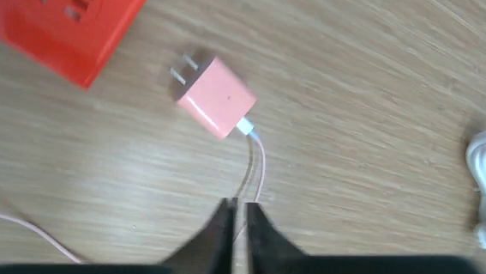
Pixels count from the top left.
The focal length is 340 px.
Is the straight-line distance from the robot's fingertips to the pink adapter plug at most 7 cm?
No

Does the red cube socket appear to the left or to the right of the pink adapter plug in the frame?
Left

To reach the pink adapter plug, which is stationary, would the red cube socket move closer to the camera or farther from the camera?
Farther

